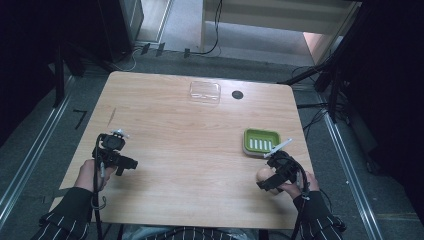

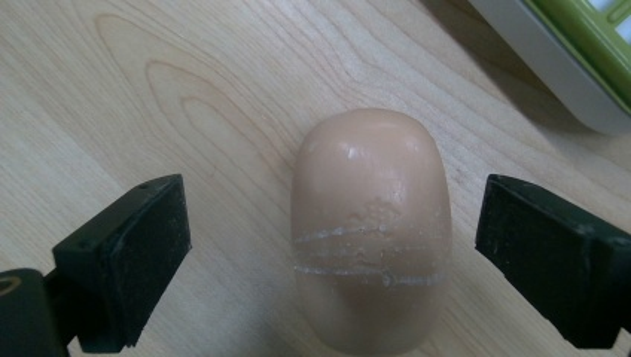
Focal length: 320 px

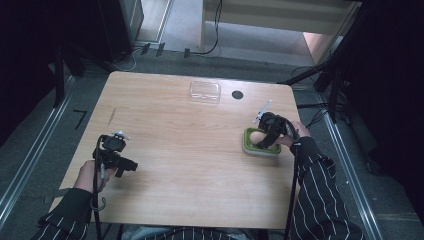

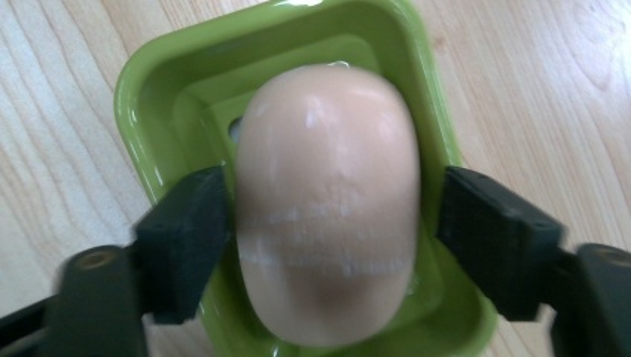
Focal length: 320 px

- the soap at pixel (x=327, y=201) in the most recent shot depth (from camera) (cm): 7.7
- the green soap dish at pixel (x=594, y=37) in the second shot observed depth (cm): 9.6
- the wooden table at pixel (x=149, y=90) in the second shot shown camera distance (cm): 13.8
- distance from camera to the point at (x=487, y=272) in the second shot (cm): 13.0
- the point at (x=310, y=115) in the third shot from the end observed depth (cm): 13.4
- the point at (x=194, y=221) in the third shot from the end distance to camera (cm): 13.8
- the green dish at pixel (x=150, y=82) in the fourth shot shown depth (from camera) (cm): 9.2
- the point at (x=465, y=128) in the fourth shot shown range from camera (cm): 13.6
